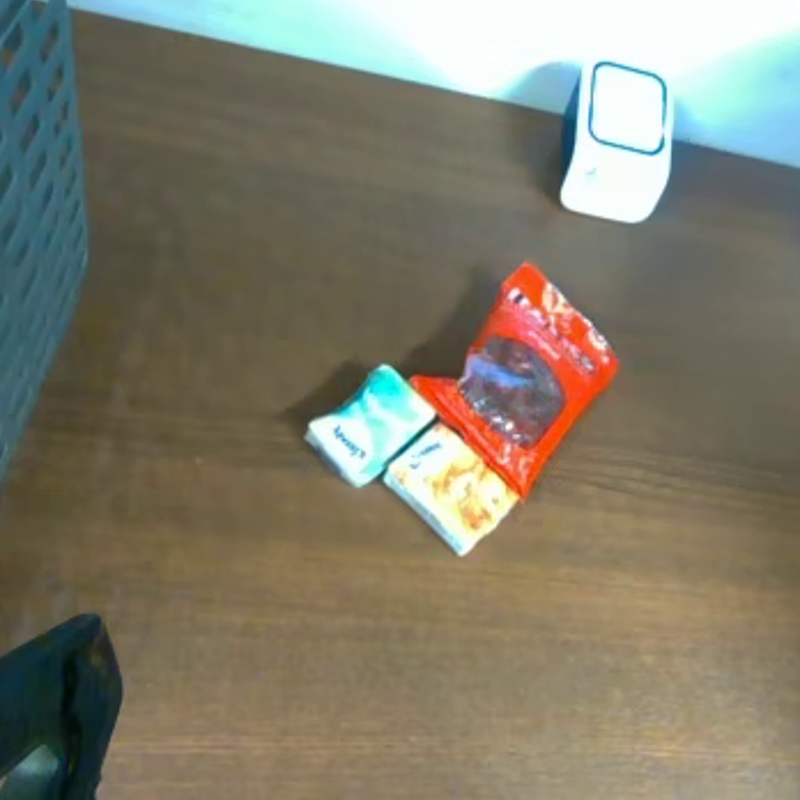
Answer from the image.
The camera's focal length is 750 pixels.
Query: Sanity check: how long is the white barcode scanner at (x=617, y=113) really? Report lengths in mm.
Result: 136 mm.
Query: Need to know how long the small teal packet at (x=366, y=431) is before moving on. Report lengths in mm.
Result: 74 mm.
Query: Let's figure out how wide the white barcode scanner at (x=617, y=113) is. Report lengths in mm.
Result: 94 mm.
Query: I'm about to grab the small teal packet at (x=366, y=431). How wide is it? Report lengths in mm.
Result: 47 mm.
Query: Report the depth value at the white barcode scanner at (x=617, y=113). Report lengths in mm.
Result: 659 mm.
